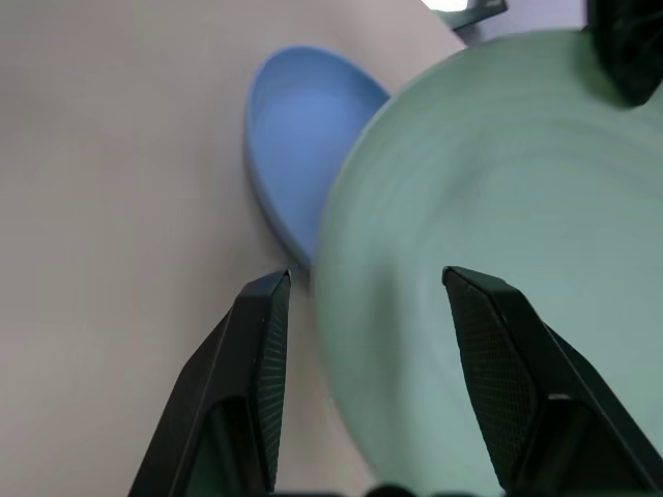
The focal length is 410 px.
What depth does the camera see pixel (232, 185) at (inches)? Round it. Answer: 8 in.
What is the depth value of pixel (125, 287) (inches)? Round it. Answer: 6 in.
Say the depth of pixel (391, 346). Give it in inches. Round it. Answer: 5 in.
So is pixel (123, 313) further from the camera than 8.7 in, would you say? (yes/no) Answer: No.
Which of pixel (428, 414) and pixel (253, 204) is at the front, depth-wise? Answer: Pixel (428, 414).
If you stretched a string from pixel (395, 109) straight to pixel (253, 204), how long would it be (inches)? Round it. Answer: 4 in.
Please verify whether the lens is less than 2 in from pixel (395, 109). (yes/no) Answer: No.
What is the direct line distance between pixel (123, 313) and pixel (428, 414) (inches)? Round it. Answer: 5 in.
